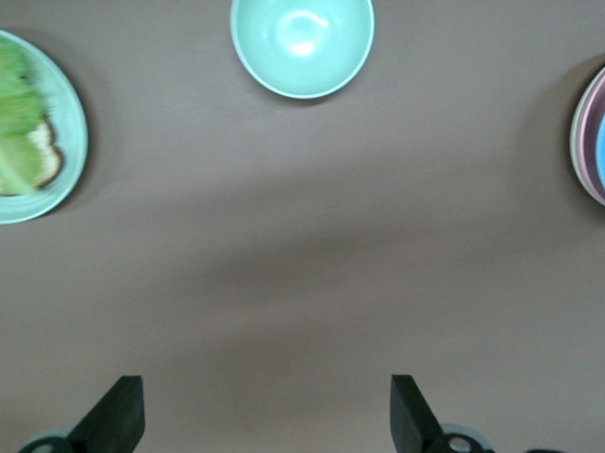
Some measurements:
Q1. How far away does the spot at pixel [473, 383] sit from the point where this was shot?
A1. 56.5cm

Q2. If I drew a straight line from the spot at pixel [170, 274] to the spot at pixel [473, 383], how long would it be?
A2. 42.3cm

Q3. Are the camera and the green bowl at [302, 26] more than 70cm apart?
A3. no

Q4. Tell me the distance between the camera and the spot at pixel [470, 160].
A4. 49.3cm

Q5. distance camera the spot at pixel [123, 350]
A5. 51.7cm

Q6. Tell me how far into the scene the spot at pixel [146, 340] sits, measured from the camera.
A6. 51.6cm

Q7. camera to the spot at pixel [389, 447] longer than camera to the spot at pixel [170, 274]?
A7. yes

